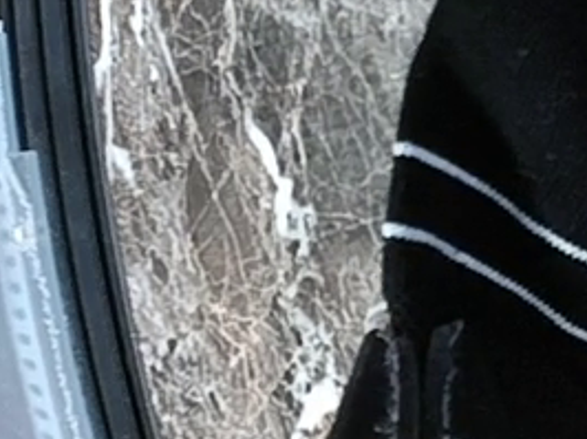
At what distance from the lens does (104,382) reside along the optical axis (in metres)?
0.254

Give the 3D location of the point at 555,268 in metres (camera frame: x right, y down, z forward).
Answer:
(0.034, 0.007, 0.096)

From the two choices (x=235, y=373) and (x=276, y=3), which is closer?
(x=276, y=3)

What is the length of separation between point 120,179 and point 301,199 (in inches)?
3.23

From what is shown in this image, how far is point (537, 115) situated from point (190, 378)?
13.9 centimetres

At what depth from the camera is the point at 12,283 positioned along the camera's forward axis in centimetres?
30.9

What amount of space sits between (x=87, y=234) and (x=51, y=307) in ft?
0.153

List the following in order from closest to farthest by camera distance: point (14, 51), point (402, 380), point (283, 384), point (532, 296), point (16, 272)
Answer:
point (402, 380), point (532, 296), point (283, 384), point (14, 51), point (16, 272)

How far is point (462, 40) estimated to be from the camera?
0.092 metres

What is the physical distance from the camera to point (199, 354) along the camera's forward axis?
0.197m

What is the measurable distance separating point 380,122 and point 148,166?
0.290ft

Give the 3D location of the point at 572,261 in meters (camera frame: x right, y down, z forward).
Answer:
(0.036, 0.006, 0.094)

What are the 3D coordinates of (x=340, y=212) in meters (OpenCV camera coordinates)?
(0.009, -0.001, 0.144)

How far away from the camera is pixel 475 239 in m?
0.096

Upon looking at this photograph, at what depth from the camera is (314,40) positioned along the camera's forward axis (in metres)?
0.141

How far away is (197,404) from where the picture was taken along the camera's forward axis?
20.4 cm

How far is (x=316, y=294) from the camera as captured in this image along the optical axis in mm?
154

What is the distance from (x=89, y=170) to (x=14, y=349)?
13.3cm

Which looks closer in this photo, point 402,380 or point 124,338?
point 402,380

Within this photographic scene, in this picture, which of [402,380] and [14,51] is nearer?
[402,380]

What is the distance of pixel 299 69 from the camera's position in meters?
0.146

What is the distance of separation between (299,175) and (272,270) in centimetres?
2.4

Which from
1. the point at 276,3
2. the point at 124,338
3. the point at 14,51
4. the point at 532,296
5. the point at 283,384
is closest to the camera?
the point at 532,296
